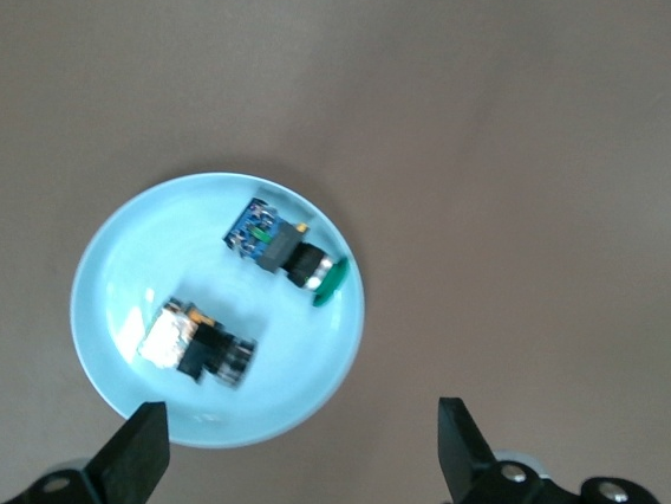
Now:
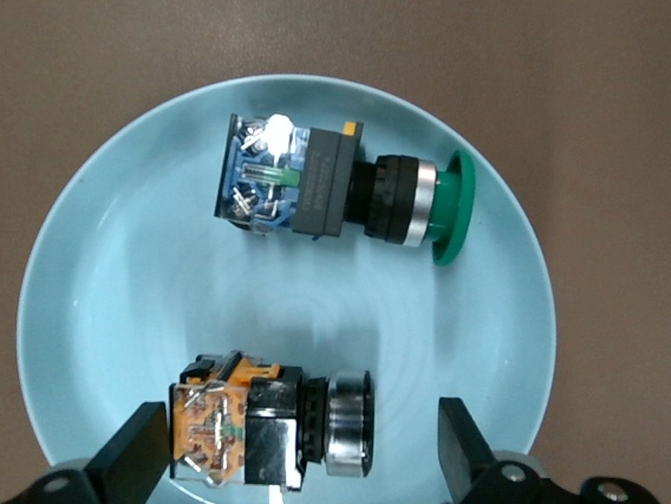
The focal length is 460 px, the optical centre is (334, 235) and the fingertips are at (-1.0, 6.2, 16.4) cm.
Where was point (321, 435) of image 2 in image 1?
[221, 361]
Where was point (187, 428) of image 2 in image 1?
[158, 331]
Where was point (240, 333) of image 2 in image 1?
[198, 293]
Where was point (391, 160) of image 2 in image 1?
[314, 249]
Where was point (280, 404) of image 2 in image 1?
[208, 339]
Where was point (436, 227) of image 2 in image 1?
[319, 288]
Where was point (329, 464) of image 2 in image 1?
[219, 376]
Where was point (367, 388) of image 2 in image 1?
[252, 348]
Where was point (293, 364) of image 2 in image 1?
[219, 321]
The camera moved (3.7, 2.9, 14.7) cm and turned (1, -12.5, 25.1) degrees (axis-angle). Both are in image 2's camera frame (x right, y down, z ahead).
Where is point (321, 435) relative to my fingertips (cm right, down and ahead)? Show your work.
Same point in image 1: (221, 361)
Lens distortion: small
Corrected for the turn = (221, 361) rotated by (-1, 12.5, -25.1) degrees = (385, 382)
Parallax in x = 385 - 321 = 64 px
Pixels from centre = 385 - 334 = 51 px
Depth = (focal length · move right - pixels from centre · move ahead) / parallax = (460 · 3.7 - 51 · 14.7) / 64 = (1702 - 749.7) / 64 = 952.3 / 64 = 14.9 cm
Right of the camera = (x - centre x) · depth / focal length = (321 - 334) · 14.9 / 460 = -0.4 cm
Down from the camera = (y - centre y) · depth / focal length = (435 - 235) · 14.9 / 460 = 6.5 cm
Offset = (right, down, depth) - fingertips = (-0.4, 6.5, 14.9) - (-1.0, 6.2, 16.4) = (0.6, 0.3, -1.5) cm
Between the fingers? yes
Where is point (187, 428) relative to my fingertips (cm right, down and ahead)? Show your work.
Same point in image 1: (158, 331)
Lens distortion: small
Corrected for the turn = (158, 331) rotated by (-1, 12.5, -25.1) degrees = (318, 377)
Parallax in x = 318 - 187 = 131 px
Pixels from centre = 318 - 334 = -16 px
Depth = (focal length · move right - pixels from centre · move ahead) / parallax = (460 · 3.7 - (-16) · 14.7) / 131 = (1702 - (-235.2)) / 131 = 1937.2 / 131 = 14.8 cm
Right of the camera = (x - centre x) · depth / focal length = (187 - 334) · 14.8 / 460 = -4.7 cm
Down from the camera = (y - centre y) · depth / focal length = (428 - 235) · 14.8 / 460 = 6.2 cm
Offset = (right, down, depth) - fingertips = (-4.7, 6.2, 14.8) - (-1.0, 6.2, 16.4) = (-3.7, 0.0, -1.6) cm
Between the fingers? maybe
